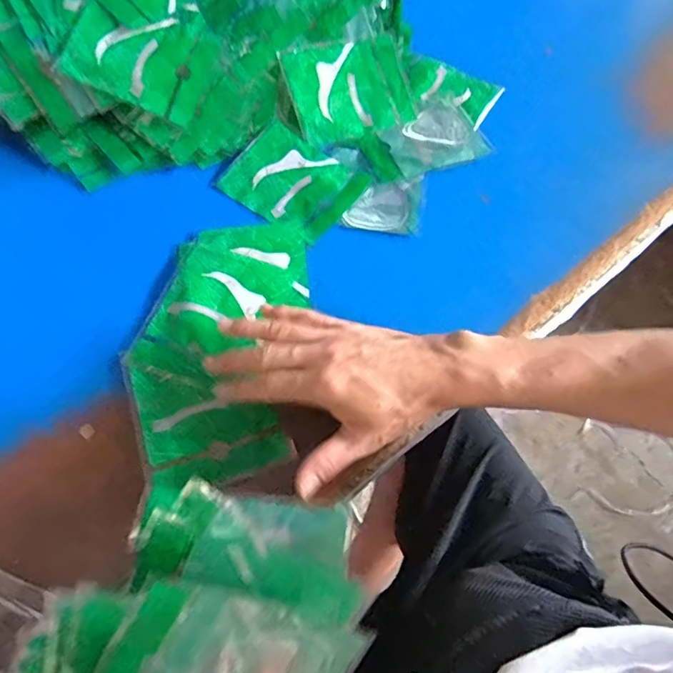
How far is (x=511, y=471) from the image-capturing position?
2.076 feet

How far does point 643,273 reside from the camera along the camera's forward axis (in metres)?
1.272

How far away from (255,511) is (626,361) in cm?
26.5

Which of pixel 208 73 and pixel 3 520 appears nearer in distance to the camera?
pixel 3 520

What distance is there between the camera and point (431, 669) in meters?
0.466

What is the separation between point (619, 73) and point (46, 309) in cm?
68.7

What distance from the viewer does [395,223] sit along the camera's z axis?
1.696ft

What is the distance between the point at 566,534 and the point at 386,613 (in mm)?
226

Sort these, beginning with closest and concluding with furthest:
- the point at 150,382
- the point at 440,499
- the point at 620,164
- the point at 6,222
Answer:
the point at 150,382 → the point at 6,222 → the point at 620,164 → the point at 440,499

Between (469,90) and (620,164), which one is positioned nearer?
(620,164)

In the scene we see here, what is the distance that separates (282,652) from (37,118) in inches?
20.67

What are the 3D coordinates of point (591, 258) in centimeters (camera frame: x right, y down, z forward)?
(24.4, -7.5, 50.2)

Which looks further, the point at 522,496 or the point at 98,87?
the point at 522,496

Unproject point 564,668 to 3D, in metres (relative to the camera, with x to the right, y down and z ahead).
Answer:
(0.169, 0.246, 0.389)

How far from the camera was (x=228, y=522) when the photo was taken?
1.056ft

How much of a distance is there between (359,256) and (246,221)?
0.116 meters

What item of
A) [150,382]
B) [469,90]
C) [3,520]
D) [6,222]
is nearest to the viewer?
[3,520]

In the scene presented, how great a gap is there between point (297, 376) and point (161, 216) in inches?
10.42

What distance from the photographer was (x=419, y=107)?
1.959 feet

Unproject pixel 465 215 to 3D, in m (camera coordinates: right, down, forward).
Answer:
(0.128, -0.120, 0.520)

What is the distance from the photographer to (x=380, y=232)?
0.514m

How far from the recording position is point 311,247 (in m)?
0.497

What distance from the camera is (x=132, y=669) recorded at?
27.5 cm
